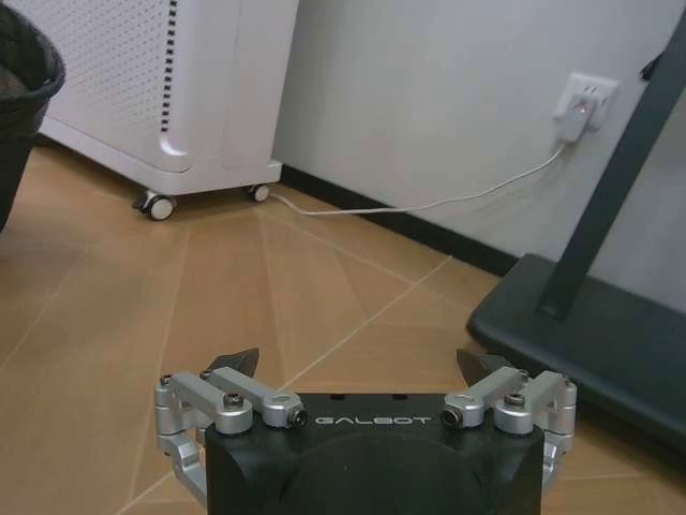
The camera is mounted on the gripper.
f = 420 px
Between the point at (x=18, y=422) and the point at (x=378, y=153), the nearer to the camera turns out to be the point at (x=18, y=422).
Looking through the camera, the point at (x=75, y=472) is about 33.4 cm away.
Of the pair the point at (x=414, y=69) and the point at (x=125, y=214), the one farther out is the point at (x=414, y=69).
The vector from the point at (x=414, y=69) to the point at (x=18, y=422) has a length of 93.6 cm.
